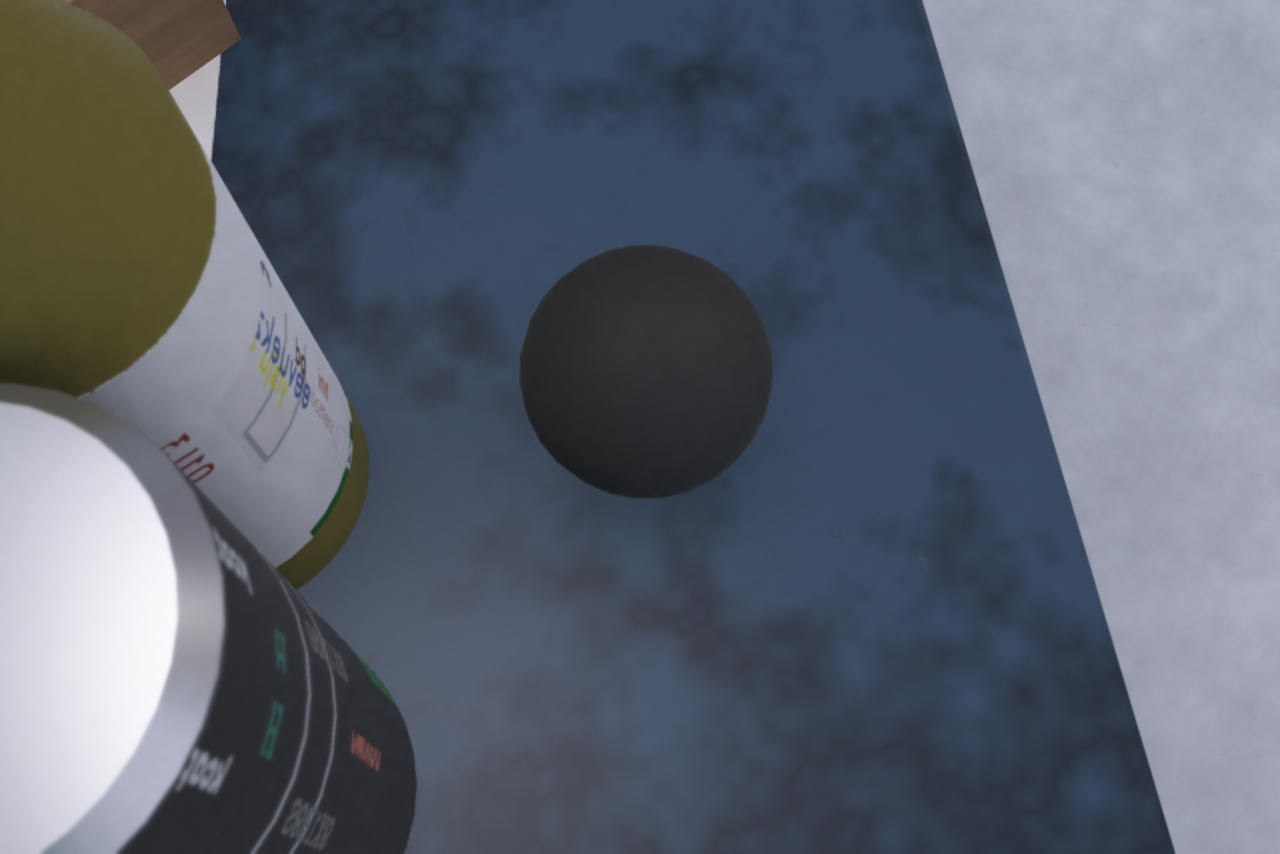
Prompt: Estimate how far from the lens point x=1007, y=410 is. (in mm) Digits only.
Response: 296

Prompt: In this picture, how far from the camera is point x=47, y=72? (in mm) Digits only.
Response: 173

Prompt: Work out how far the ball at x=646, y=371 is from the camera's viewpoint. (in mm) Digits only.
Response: 252

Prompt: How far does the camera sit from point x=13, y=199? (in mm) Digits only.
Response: 171

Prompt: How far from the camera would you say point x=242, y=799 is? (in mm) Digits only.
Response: 177

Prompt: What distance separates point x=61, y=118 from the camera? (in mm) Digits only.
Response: 174

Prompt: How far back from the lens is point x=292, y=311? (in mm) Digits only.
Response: 248

